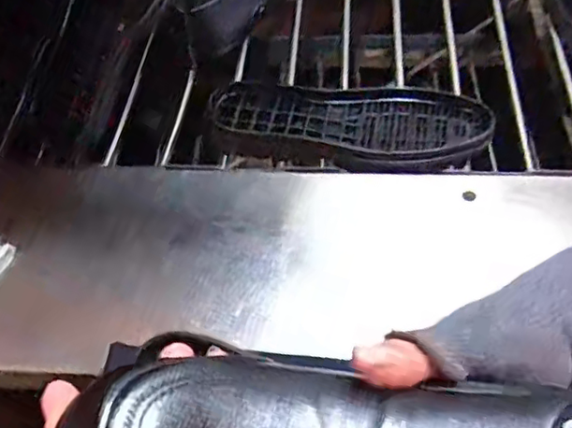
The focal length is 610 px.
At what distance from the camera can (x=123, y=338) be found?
67.1 cm

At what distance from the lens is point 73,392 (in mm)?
235

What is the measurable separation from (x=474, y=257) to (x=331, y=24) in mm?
638

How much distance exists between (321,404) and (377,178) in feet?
1.270

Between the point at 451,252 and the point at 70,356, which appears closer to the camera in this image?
the point at 451,252

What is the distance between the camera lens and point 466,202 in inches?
23.49

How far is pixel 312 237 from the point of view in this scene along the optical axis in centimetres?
57.8

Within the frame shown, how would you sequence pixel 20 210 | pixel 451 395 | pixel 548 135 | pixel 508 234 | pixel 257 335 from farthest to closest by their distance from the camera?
1. pixel 548 135
2. pixel 20 210
3. pixel 508 234
4. pixel 257 335
5. pixel 451 395

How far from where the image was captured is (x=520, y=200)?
0.594 metres

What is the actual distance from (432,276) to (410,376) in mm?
332

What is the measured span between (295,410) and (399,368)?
0.047 m

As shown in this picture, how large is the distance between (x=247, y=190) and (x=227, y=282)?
104 millimetres

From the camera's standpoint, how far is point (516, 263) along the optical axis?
1.884 feet

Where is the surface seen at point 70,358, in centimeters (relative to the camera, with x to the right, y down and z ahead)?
(-24.7, 16.6, 68.7)

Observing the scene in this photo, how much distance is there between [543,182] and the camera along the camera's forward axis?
601mm

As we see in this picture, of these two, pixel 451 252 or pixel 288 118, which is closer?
pixel 451 252

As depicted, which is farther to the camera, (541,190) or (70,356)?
(70,356)

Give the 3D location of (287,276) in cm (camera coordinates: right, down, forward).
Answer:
(0.2, 5.7, 55.5)

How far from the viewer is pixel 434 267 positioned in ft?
1.894

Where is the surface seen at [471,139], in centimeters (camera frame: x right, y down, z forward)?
(19.3, -7.8, 64.2)

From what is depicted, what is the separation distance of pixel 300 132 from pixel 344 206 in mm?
112

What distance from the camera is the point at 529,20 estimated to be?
3.147 ft

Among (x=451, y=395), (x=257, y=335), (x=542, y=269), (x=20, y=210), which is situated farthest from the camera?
(x=20, y=210)
